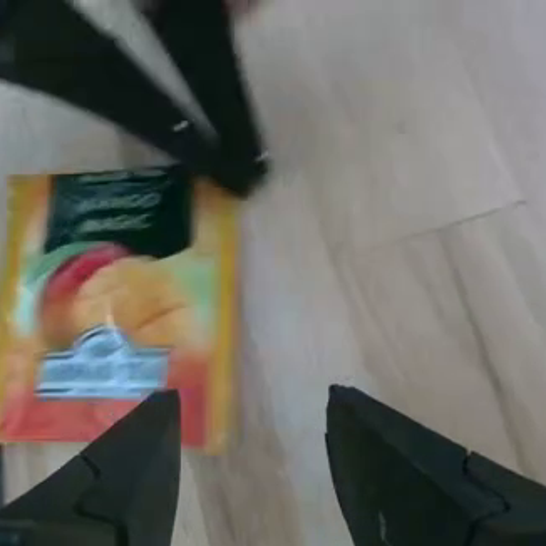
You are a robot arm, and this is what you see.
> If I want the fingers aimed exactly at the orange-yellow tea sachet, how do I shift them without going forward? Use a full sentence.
The gripper is lined up with the orange-yellow tea sachet once it moves 3.2 cm to the left and 0.4 cm up.
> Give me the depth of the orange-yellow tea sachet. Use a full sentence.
Seen from the camera, the orange-yellow tea sachet lies at a depth of 14.2 cm.
